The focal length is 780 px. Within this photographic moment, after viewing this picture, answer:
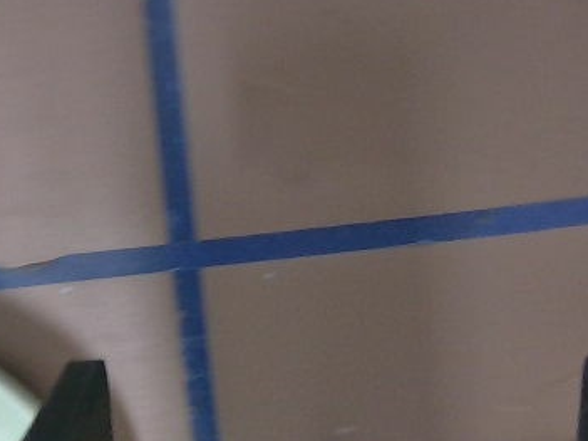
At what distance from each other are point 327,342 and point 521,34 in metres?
0.12

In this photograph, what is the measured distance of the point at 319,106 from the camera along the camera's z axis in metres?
0.25

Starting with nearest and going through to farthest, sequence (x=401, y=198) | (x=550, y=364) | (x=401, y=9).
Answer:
1. (x=401, y=9)
2. (x=401, y=198)
3. (x=550, y=364)

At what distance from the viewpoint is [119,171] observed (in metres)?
0.25

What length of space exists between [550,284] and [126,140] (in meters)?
0.15

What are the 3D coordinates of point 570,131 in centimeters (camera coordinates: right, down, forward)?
(8.8, -2.8, 24.9)

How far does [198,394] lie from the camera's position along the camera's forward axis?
0.28 metres

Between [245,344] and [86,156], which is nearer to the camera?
[86,156]

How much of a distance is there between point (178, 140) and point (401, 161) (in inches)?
2.82

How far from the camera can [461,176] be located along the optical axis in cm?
25.4

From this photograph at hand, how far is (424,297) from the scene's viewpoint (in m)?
0.27

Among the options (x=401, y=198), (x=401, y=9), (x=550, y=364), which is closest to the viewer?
(x=401, y=9)

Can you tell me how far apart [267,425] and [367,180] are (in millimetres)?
97

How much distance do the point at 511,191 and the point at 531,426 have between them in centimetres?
8.9

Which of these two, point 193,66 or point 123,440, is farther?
point 123,440

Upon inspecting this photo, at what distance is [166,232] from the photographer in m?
0.26

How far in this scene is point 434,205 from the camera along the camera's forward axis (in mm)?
257

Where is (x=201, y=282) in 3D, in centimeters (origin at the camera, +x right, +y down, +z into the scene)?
(-3.1, 2.1, 26.5)

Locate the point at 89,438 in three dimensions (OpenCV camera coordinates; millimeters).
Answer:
(-34, 36, 133)

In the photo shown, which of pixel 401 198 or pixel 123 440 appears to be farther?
pixel 123 440

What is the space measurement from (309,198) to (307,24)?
56mm

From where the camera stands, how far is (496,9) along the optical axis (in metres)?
0.24

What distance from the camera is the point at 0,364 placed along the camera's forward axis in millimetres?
273
